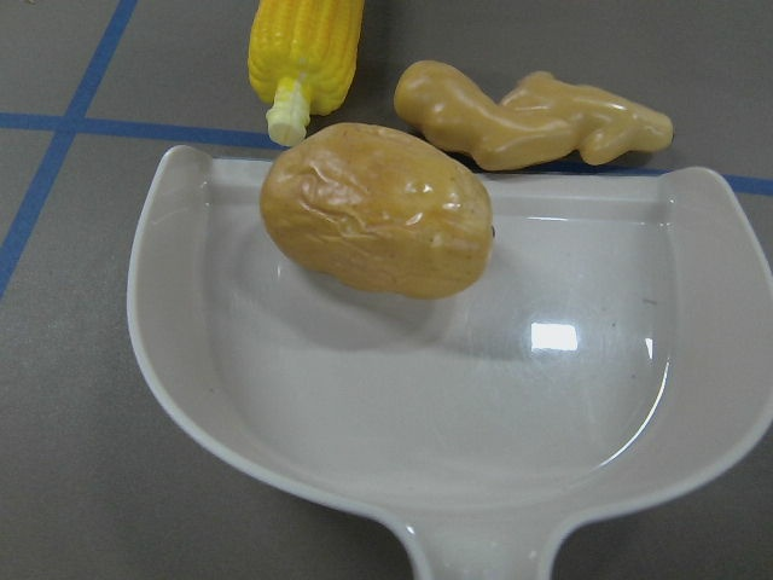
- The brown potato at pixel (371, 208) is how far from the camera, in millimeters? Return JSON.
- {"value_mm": 194}
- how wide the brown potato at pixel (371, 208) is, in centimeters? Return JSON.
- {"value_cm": 6}
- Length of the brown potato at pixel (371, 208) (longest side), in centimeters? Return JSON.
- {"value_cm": 9}
